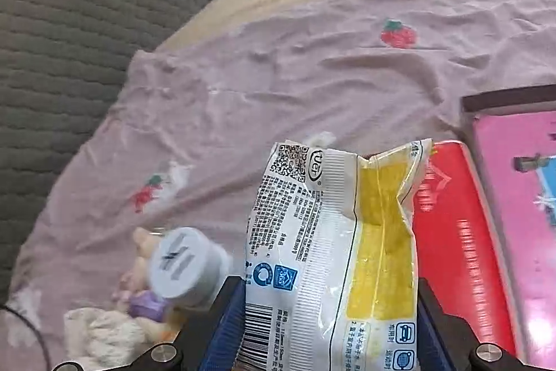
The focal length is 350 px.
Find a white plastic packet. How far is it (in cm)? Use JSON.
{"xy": [329, 236], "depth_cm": 11.8}
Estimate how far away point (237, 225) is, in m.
0.34
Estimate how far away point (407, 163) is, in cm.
11.8
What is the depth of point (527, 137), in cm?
28.7
